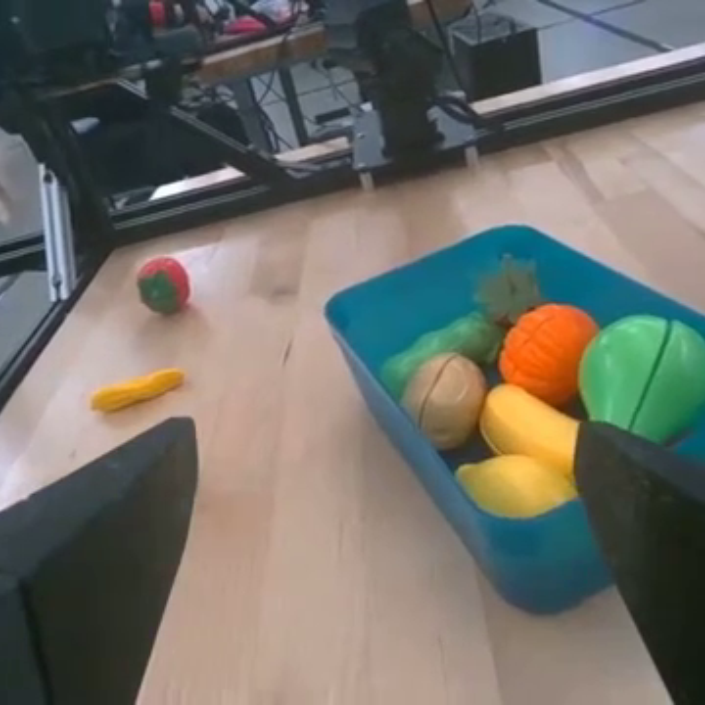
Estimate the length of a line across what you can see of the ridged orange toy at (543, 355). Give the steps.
Actual size ≈ 4.7 cm
Endpoints: (531, 393), (562, 304)
Size in the image = sqrt((562 - 531)^2 + (393 - 304)^2) = 94 px
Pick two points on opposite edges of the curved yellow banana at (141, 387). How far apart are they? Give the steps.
Actual size ≈ 6.8 cm
Endpoints: (90, 405), (183, 374)
Size in the image = sqrt((183 - 90)^2 + (405 - 374)^2) = 98 px
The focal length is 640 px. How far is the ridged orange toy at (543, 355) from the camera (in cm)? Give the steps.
Distance from the camera = focal length * actual size / size in the image = 640 * 4.7 / 94 = 32.0 cm
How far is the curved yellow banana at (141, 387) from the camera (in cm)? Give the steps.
Distance from the camera = focal length * actual size / size in the image = 640 * 6.8 / 98 = 44.4 cm
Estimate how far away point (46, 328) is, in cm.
60.3
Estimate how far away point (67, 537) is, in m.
0.063
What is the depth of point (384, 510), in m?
0.312
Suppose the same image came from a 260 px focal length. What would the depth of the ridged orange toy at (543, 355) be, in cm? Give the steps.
Distance from the camera = focal length * actual size / size in the image = 260 * 4.7 / 94 = 13.0 cm
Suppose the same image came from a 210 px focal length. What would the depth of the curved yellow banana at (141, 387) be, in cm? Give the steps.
Distance from the camera = focal length * actual size / size in the image = 210 * 6.8 / 98 = 14.6 cm
